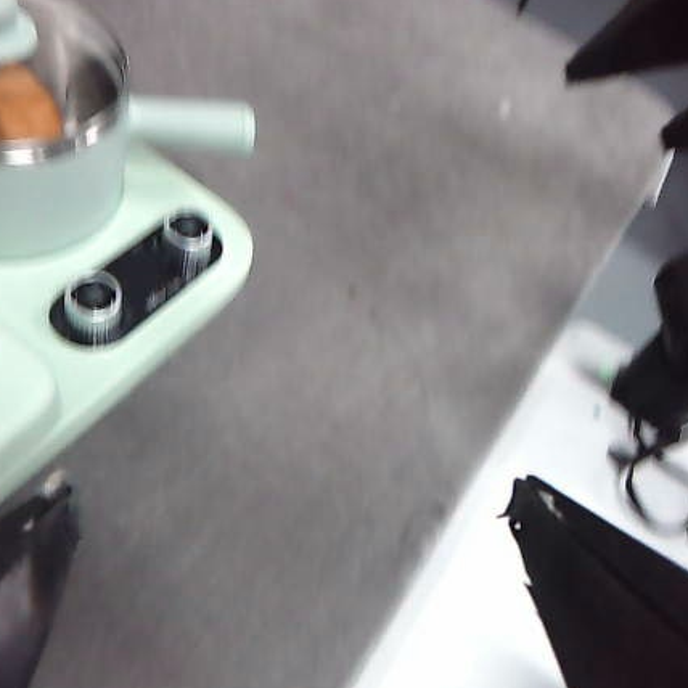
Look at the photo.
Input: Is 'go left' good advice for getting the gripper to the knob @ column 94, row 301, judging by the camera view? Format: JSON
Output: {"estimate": "yes"}
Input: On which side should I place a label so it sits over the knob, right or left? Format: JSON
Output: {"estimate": "left"}
